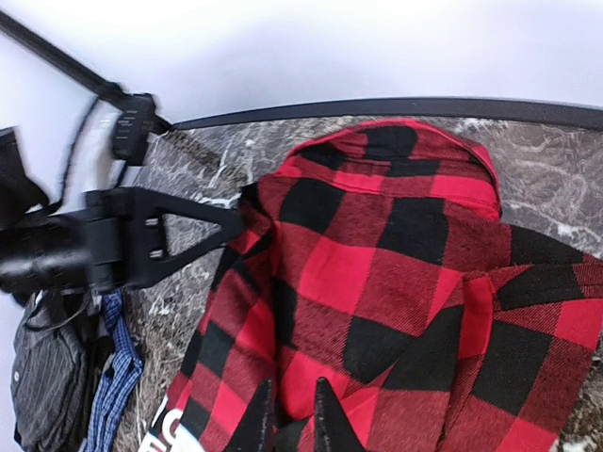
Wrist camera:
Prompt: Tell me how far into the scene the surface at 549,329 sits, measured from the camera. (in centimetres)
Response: Approx. 10.2 cm

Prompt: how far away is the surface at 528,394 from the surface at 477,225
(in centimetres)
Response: Approx. 8.3 cm

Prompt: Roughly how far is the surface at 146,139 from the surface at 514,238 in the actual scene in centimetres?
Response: Approx. 25.0 cm

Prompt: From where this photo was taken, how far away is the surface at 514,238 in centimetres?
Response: Approx. 12.4 cm

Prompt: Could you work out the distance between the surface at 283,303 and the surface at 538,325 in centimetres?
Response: Approx. 14.8 cm

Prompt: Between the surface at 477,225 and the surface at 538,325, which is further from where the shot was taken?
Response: The surface at 477,225

